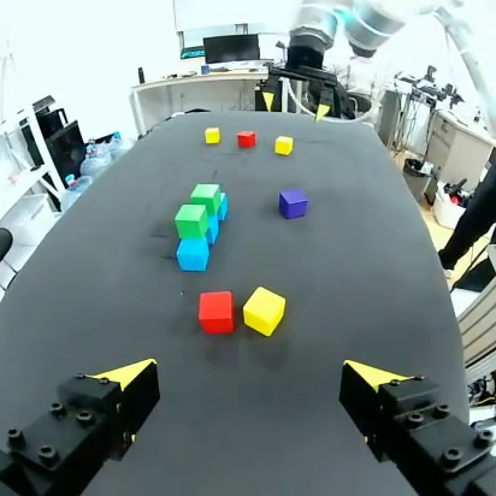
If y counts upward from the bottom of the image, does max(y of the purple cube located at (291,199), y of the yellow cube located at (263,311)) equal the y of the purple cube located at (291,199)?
yes
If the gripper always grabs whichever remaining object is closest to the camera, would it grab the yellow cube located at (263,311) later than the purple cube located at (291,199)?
no
